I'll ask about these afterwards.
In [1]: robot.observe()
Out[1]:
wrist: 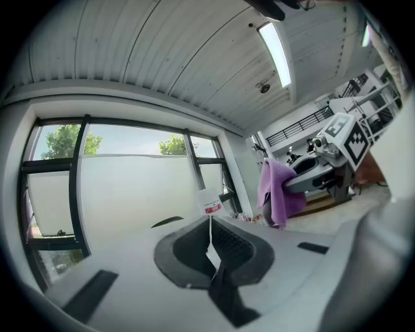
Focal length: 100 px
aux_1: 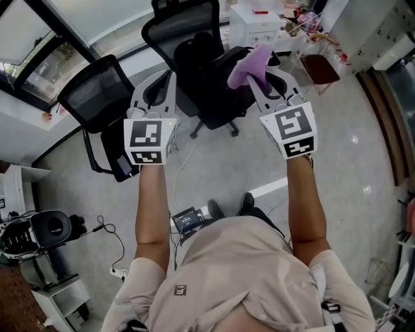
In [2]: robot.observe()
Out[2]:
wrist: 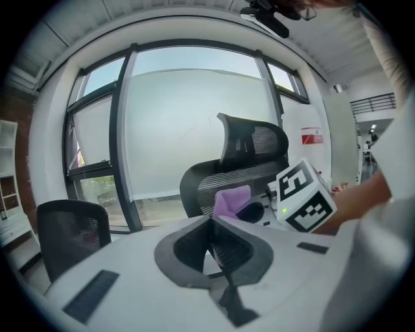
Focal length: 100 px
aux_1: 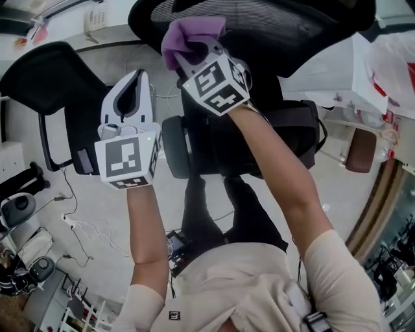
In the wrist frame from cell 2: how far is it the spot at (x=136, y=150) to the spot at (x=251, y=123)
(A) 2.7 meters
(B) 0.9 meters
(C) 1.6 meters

(B) 0.9 meters

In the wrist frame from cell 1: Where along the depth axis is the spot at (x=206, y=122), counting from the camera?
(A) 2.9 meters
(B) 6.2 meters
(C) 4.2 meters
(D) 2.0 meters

(D) 2.0 meters

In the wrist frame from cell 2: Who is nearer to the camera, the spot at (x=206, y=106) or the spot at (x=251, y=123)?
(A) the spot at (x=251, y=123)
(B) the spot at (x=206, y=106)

(A) the spot at (x=251, y=123)

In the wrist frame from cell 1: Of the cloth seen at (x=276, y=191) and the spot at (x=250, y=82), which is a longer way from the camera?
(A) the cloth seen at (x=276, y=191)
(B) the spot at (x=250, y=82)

(B) the spot at (x=250, y=82)

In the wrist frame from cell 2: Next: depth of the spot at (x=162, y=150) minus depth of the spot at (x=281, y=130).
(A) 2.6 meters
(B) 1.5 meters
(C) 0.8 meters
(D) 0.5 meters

(D) 0.5 meters

